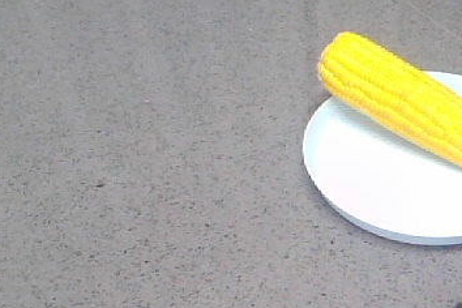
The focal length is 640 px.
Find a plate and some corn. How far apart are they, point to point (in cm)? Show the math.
Plate: pixel (406, 196), depth ≈ 45.2 cm
Corn: pixel (360, 72), depth ≈ 46.8 cm
Offset across the image ≈ 9.6 cm
Depth offset = 46.8 - 45.2 = 1.6 cm
Straight-line distance = √(offset across the image² + depth offset²) = √(9.6² + 1.6²) = 9.7 cm
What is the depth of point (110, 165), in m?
0.492
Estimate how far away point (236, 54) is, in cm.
59.3
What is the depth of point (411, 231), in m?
0.428
